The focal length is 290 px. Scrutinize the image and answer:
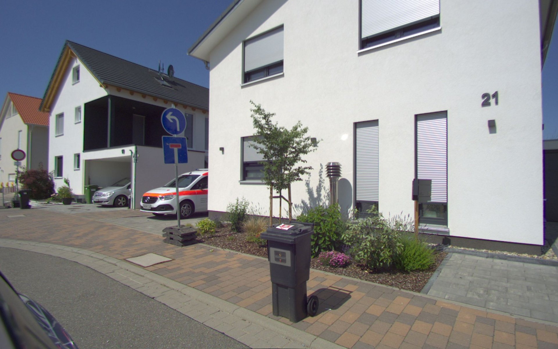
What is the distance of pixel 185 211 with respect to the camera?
33.4 feet

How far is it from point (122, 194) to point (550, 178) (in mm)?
15624

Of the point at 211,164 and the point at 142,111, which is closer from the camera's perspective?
the point at 211,164

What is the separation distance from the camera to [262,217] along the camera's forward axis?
8.46 meters

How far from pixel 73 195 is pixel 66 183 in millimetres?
1145

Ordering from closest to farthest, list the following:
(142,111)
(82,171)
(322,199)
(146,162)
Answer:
(322,199)
(146,162)
(82,171)
(142,111)

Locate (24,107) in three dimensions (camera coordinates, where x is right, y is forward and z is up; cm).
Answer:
(-2228, 2579, 568)

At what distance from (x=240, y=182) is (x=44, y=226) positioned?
19.8 feet

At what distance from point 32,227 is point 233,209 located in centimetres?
586

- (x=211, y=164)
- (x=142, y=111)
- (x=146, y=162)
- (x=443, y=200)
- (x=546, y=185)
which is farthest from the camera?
(x=142, y=111)

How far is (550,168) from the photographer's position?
4.67m

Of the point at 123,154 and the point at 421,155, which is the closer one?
the point at 421,155

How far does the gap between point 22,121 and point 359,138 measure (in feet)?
93.5

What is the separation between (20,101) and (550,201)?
118 ft

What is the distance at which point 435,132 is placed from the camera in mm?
5848

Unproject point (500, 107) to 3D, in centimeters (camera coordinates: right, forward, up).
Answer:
(396, 509, 112)

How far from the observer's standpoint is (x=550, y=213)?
4.67 meters

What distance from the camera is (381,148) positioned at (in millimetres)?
6366

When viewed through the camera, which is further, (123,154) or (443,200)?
(123,154)

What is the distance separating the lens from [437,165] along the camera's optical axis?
576 centimetres

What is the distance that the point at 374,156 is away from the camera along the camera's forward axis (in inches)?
259

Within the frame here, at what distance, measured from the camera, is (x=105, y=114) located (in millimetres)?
18518

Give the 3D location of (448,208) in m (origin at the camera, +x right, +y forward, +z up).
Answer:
(3.48, 5.80, -0.68)
